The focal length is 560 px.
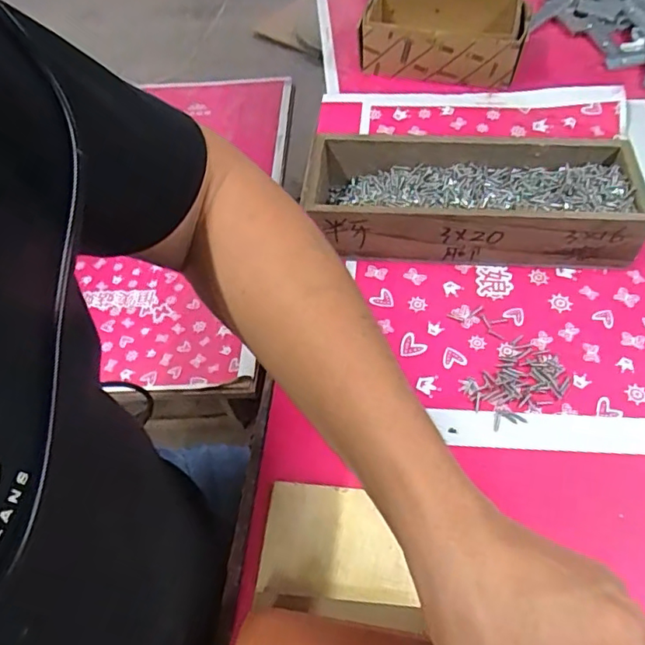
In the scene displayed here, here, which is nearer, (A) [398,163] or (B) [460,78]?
(A) [398,163]

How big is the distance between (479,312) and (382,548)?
208mm

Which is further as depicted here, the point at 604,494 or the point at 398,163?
the point at 398,163

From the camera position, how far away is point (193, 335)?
787 millimetres

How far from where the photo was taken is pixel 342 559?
355mm

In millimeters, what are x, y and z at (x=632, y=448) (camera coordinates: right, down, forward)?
(221, 90, 386)

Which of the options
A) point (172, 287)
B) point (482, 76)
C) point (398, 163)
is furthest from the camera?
point (172, 287)

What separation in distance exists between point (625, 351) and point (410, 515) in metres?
0.297

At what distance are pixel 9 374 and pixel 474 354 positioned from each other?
335mm

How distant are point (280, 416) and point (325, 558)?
0.105 metres

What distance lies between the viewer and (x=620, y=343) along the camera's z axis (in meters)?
0.436

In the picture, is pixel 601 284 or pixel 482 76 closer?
pixel 601 284

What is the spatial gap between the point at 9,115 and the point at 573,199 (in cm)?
41.2

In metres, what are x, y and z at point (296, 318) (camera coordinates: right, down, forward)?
(-0.013, -0.002, 0.280)

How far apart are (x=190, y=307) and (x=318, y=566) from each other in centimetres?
53.5

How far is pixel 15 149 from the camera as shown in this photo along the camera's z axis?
21.5 cm

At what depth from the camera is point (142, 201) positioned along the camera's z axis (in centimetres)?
28.9

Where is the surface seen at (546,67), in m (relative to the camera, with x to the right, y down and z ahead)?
(0.285, -0.323, 0.689)

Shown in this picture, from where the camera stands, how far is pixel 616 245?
0.452m

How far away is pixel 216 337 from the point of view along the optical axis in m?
0.772

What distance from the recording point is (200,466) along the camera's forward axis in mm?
506

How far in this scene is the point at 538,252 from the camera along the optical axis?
470 mm

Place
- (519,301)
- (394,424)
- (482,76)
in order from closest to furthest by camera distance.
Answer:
(394,424) < (519,301) < (482,76)
